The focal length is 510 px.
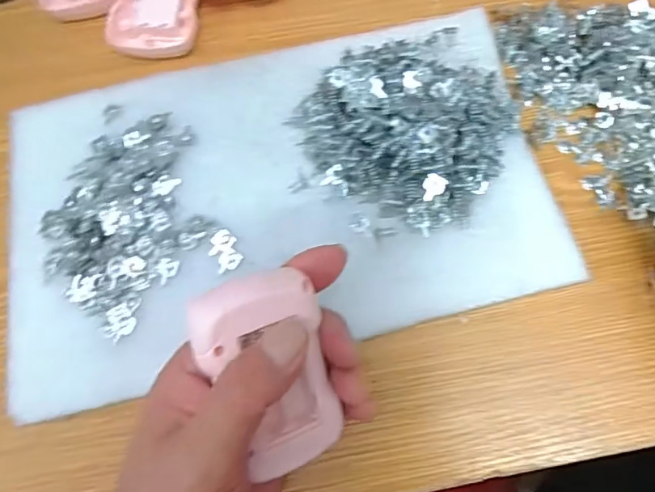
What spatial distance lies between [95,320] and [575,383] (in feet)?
0.841

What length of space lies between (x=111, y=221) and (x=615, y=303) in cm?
28.5

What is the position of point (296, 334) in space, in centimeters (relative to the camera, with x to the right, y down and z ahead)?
(-1.1, 3.4, 20.2)

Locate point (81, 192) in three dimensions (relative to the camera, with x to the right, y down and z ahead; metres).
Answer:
(-0.142, -0.032, 0.307)

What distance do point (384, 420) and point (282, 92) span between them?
0.653 feet

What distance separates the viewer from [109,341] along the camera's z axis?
0.286m

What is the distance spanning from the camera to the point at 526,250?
277mm

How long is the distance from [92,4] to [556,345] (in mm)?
364

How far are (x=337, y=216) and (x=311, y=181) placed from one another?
2.6cm

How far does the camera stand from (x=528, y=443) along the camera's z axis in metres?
0.261

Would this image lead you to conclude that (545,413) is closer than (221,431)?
No

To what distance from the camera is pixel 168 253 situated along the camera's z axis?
0.961 ft

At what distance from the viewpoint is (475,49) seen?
12.13 inches

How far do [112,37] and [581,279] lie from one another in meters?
0.325

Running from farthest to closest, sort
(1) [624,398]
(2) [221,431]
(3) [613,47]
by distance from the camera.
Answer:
(3) [613,47], (1) [624,398], (2) [221,431]

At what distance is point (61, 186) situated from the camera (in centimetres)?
31.3

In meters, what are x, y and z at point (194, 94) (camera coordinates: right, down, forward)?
(-0.083, -0.096, 0.322)

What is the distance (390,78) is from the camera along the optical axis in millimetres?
292

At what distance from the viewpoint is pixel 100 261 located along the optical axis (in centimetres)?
29.3

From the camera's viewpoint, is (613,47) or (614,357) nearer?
(614,357)

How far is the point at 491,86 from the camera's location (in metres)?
0.295

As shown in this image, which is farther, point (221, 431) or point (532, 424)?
point (532, 424)

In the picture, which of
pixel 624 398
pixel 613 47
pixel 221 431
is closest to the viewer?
pixel 221 431
